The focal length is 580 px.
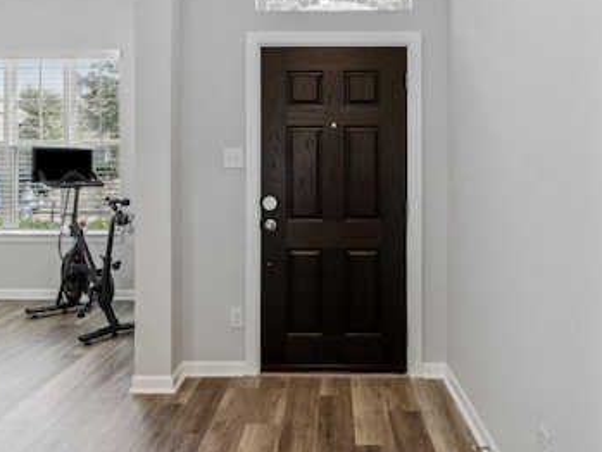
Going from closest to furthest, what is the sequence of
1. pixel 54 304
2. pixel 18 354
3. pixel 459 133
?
pixel 459 133
pixel 18 354
pixel 54 304

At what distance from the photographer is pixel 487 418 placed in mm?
2590

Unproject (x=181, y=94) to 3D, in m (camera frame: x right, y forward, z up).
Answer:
(-0.72, 3.45, 0.80)

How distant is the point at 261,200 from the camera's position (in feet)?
11.6

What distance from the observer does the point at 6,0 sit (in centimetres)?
544

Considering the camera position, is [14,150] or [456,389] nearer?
[456,389]

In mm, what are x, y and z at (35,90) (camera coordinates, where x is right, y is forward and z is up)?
(-2598, 5608, 1332)

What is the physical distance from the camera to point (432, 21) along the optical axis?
342cm

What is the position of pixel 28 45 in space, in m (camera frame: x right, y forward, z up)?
(-2.62, 5.50, 1.74)

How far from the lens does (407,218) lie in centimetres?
353

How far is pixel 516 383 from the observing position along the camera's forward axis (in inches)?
85.6

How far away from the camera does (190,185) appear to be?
3.53m

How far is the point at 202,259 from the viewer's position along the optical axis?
3.56 m

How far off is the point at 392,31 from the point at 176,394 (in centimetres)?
247

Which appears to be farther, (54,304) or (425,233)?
(54,304)

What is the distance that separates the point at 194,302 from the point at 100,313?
2.05 metres

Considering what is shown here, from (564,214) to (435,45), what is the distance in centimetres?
205

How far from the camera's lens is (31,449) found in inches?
105

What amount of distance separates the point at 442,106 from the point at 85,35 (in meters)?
3.71

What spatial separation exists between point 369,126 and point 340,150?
233mm

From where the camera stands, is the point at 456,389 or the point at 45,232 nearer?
the point at 456,389

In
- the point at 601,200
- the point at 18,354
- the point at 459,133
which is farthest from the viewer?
the point at 18,354

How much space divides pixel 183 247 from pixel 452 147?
171 centimetres
